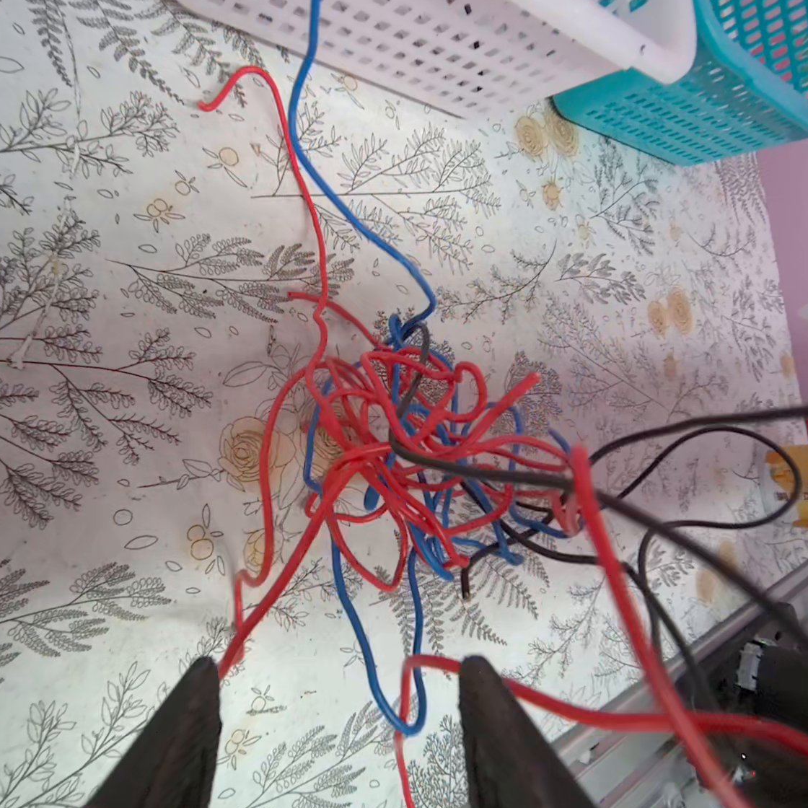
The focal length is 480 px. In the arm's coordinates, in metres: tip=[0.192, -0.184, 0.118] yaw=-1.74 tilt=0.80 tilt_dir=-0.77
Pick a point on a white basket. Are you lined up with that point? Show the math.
White basket: pixel (475, 30)
Going straight down, the gripper lands at: (192, 592)
Gap right in the image ≈ 0.086 m
Gap up in the image ≈ 0.214 m
Image right, in the arm's axes = (cos(yaw), sin(yaw)) = (cos(-1.74), sin(-1.74)) = (-0.168, -0.986)
Image up, in the arm's axes = (-sin(yaw), cos(yaw)) = (0.986, -0.168)
Move = gap right × image right + gap up × image up = 0.086 × (-0.168, -0.986) + 0.214 × (0.986, -0.168) = (0.197, -0.121) m
New position = tip + move = (0.192, -0.184) + (0.197, -0.121) = (0.389, -0.305) m
Length of the move = √(0.197² + (-0.121)²) = 0.231 m
Lined up (within 0.02 m)? 0.231 ≥ 0.02, so no
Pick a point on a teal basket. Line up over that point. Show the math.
Teal basket: pixel (764, 90)
Going straight down, the gripper lands at: (192, 592)
Gap right in the image ≈ 0.282 m
Gap up in the image ≈ 0.247 m
Image right, in the arm's axes = (cos(yaw), sin(yaw)) = (cos(-1.74), sin(-1.74)) = (-0.168, -0.986)
Image up, in the arm's axes = (-sin(yaw), cos(yaw)) = (0.986, -0.168)
Move = gap right × image right + gap up × image up = 0.282 × (-0.168, -0.986) + 0.247 × (0.986, -0.168) = (0.196, -0.320) m
New position = tip + move = (0.192, -0.184) + (0.196, -0.320) = (0.388, -0.504) m
Length of the move = √(0.196² + (-0.320)²) = 0.375 m
Already lined up (within 0.02 m)? 0.375 ≥ 0.02, so no
